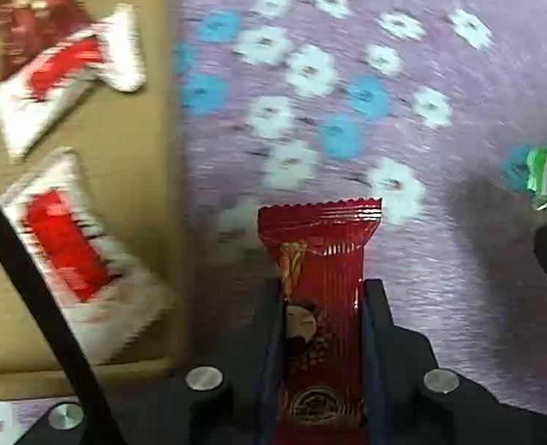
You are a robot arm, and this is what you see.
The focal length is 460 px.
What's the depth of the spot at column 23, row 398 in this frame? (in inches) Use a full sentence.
From the look of it, the spot at column 23, row 398 is 5.2 in from the camera.
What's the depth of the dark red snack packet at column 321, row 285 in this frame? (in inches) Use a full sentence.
From the look of it, the dark red snack packet at column 321, row 285 is 4.4 in from the camera.
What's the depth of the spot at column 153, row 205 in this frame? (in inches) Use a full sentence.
From the look of it, the spot at column 153, row 205 is 6.5 in from the camera.
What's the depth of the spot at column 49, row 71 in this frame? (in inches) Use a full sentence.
From the look of it, the spot at column 49, row 71 is 6.5 in from the camera.
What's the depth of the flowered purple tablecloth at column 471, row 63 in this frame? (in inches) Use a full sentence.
From the look of it, the flowered purple tablecloth at column 471, row 63 is 8.1 in from the camera.
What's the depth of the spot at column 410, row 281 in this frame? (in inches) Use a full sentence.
From the look of it, the spot at column 410, row 281 is 6.4 in from the camera.
